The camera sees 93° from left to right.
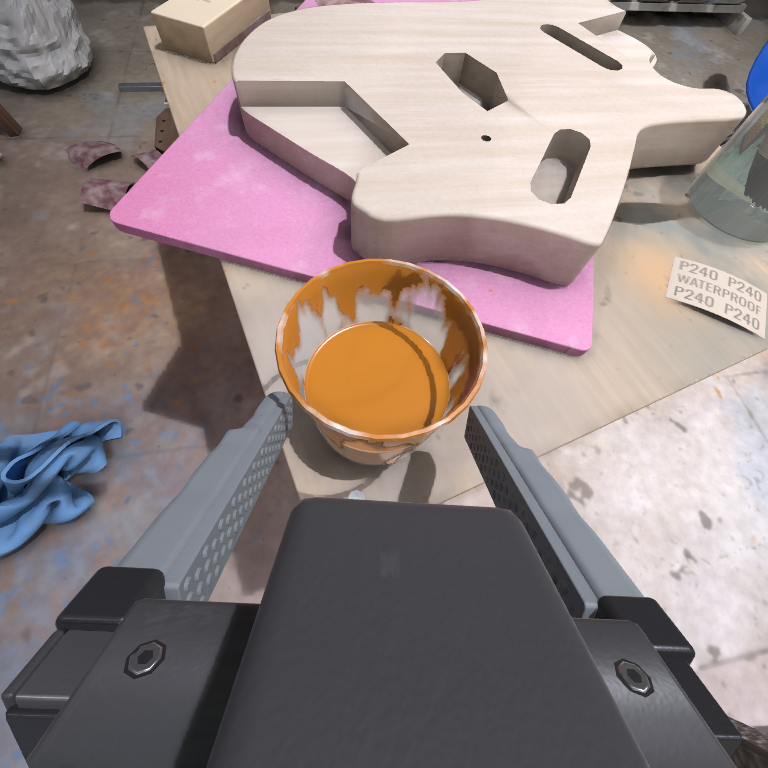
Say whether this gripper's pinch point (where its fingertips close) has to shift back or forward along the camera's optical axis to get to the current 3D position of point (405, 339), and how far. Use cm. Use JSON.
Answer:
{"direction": "forward", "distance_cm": 3.0}

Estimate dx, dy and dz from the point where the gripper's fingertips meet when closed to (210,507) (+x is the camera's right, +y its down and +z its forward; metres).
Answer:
(-0.042, 0.016, -0.078)

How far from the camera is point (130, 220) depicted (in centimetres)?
26.4

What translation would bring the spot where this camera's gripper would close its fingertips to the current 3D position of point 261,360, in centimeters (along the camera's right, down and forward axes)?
(-7.7, -3.0, 6.4)

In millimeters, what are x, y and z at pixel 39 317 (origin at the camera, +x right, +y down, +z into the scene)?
(-609, -117, 637)

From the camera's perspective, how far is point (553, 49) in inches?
13.26

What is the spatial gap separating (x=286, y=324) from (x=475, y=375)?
0.266ft

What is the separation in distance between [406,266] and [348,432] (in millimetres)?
84

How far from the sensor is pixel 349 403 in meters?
0.18

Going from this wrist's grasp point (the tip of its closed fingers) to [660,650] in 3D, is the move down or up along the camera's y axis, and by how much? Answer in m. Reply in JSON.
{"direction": "down", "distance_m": 0.033}

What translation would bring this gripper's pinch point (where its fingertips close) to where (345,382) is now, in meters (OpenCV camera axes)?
(-0.018, -0.015, 0.016)

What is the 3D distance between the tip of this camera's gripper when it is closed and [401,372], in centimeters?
3.1

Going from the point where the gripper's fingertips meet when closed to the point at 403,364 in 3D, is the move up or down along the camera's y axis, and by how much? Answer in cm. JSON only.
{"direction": "up", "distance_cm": 2.5}

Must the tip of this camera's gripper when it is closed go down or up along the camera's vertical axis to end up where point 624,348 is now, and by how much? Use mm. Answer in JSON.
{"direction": "up", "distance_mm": 40}

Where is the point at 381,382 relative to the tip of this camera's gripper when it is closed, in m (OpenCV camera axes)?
(0.000, -0.015, 0.018)

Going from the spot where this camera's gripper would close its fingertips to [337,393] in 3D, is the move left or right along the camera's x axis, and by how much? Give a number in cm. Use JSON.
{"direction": "left", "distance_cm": 2.2}

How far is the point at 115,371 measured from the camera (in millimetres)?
604

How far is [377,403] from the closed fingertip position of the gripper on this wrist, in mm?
13

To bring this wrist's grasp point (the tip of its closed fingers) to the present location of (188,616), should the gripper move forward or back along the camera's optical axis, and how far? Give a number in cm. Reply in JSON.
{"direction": "back", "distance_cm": 11.4}

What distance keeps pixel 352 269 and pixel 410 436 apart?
0.08 metres
